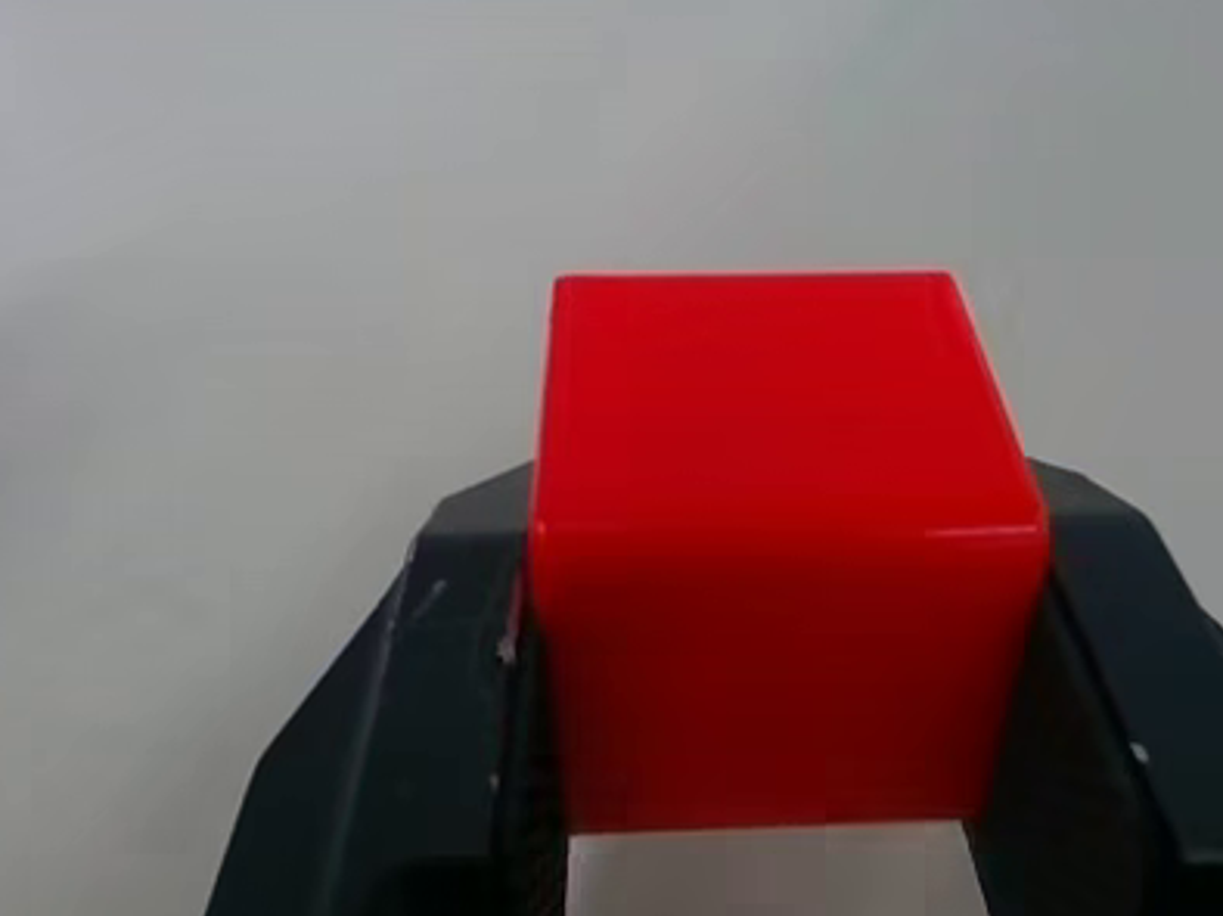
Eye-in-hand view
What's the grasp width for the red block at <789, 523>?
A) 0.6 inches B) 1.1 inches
B
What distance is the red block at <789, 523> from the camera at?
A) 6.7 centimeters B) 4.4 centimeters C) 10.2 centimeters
A
